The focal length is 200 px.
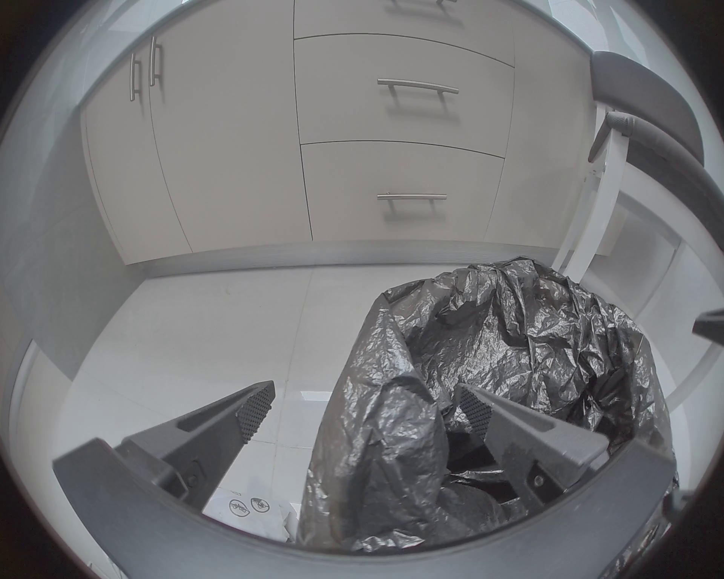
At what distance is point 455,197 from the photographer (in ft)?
1.314

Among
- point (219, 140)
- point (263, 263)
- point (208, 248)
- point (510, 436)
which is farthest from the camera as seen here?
point (263, 263)

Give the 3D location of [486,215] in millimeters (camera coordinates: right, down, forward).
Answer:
(317, -189, 426)

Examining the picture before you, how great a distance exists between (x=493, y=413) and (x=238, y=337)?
0.453 m

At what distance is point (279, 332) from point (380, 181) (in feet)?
1.260

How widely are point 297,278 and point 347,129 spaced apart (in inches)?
15.20

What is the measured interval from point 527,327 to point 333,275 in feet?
1.576

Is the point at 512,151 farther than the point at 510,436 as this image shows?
Yes

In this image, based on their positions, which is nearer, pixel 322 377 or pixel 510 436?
pixel 510 436

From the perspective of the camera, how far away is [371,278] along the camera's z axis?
0.530 metres

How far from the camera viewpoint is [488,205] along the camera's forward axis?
1.341ft

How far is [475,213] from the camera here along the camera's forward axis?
0.425 metres

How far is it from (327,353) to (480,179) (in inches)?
19.88

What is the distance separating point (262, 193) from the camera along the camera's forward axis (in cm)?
37.9

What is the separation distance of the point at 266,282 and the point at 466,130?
2.023 ft

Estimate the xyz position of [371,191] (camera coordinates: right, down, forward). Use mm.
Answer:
(23, -211, 393)

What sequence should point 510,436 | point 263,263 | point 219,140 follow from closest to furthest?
point 510,436 → point 219,140 → point 263,263

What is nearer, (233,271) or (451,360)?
(451,360)

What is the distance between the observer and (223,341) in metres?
0.364

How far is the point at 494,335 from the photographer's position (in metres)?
0.115

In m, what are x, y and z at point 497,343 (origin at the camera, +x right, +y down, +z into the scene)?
(0.092, 0.037, 0.113)

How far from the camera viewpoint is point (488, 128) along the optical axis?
293 millimetres

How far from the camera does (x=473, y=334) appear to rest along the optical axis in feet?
0.374
